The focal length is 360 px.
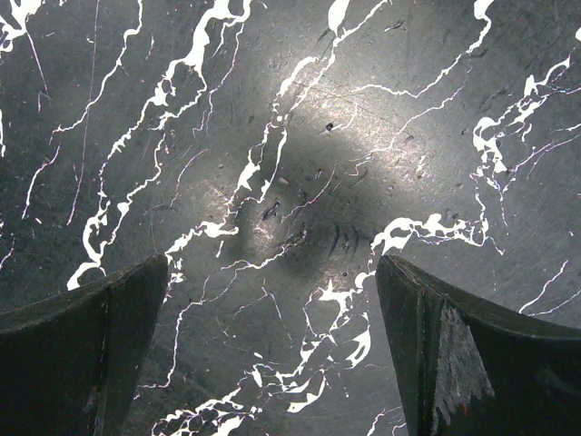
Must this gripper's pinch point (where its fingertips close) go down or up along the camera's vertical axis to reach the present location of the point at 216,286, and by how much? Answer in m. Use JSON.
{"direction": "down", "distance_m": 0.024}

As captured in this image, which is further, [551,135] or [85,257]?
[85,257]

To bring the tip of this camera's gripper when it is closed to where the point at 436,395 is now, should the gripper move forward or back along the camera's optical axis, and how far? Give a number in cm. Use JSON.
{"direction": "back", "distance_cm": 5.6}

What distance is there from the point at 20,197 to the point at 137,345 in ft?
0.541

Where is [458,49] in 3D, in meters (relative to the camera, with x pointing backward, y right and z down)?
(-0.182, 0.086, -0.089)

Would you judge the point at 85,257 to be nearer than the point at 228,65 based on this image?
No

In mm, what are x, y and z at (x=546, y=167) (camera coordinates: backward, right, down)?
(-191, 138, -29)

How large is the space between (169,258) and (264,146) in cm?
9.0

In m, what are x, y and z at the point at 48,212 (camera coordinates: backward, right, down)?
(-0.220, -0.151, -0.006)

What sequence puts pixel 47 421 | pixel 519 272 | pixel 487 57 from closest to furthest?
pixel 47 421, pixel 487 57, pixel 519 272

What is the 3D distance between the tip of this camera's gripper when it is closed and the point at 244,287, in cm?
7.7

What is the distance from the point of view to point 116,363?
0.103 meters

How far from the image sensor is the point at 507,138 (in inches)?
7.47

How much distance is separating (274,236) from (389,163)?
7.8 cm

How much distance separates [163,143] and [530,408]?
0.199m

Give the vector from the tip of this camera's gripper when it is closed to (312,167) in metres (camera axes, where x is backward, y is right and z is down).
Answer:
(-0.052, 0.020, -0.047)

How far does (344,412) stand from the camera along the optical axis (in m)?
0.234

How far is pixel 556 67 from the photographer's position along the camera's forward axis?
0.181m

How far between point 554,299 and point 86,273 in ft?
0.938

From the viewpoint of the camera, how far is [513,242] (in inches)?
7.92

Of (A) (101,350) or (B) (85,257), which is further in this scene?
(B) (85,257)

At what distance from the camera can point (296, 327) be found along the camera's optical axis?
0.223 meters

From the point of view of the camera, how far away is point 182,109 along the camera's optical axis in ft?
0.656

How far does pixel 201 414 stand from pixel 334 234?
15.6 cm

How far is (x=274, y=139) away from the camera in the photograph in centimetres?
20.0

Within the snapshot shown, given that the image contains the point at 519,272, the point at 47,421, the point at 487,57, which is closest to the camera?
the point at 47,421

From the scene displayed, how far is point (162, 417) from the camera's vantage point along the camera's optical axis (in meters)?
0.246
